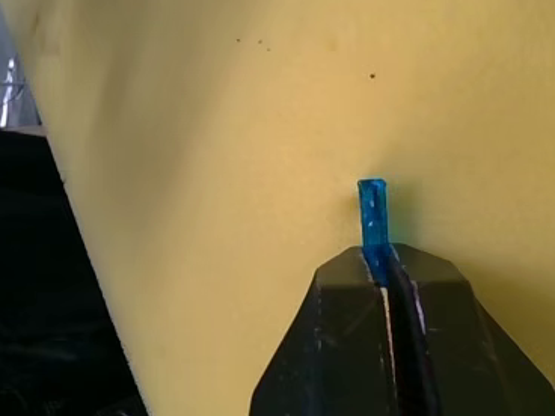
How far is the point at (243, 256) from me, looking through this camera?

About 14.8 cm

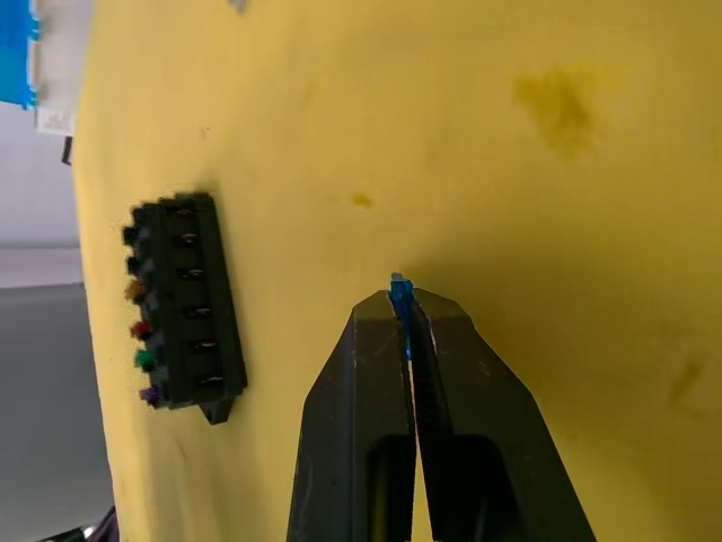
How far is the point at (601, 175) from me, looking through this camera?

About 7.5 cm

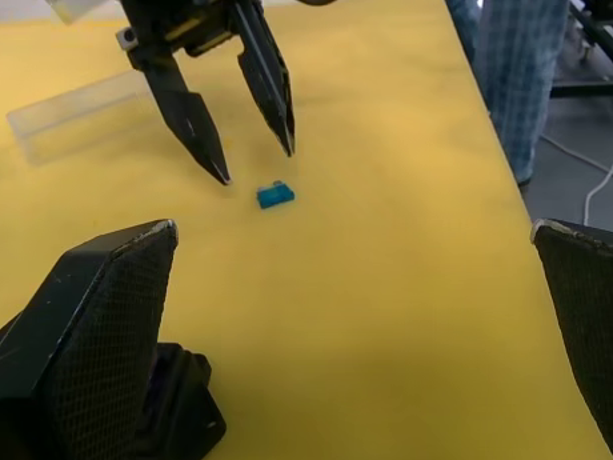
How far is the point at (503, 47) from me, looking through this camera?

About 106.1 cm

